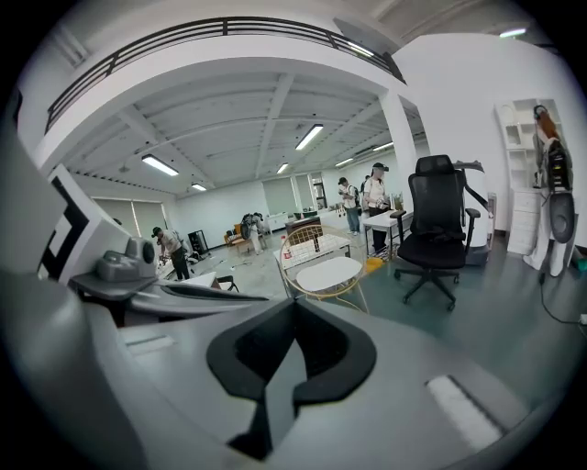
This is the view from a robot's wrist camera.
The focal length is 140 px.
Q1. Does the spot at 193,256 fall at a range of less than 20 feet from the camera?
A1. Yep

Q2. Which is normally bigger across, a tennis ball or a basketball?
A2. A basketball is normally much bigger across than a tennis ball.

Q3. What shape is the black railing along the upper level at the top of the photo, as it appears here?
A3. The railing appears as a long curved arch.

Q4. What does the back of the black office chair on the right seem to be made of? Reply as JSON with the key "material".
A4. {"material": "mesh"}

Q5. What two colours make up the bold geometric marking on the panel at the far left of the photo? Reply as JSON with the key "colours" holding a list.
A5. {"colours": ["black", "white"]}

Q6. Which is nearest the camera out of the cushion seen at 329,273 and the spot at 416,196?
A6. The cushion seen at 329,273

